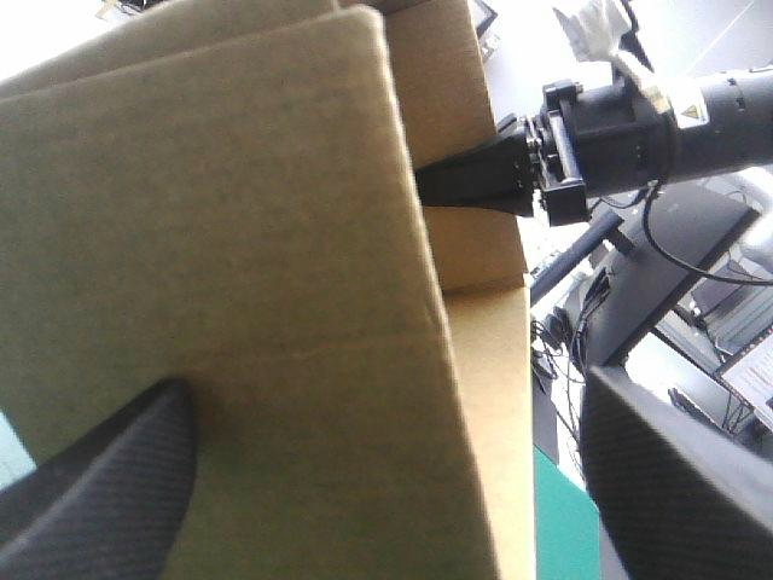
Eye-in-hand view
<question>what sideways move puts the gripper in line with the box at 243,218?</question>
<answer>Left 1.0 inches</answer>
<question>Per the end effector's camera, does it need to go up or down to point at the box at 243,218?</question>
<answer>Up</answer>
